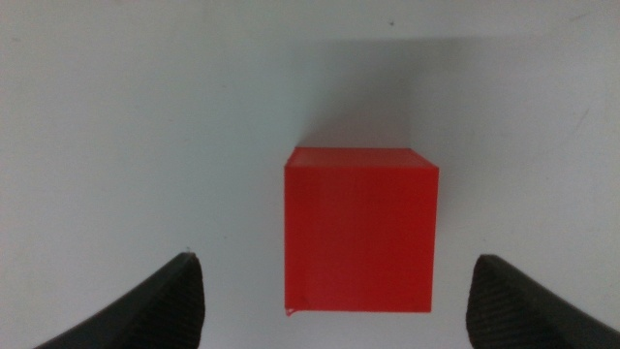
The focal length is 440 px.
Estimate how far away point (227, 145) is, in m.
0.192
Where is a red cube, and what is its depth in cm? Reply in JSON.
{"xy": [358, 231], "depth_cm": 14.6}
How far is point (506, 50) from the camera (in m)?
0.181
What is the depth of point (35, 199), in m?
0.199
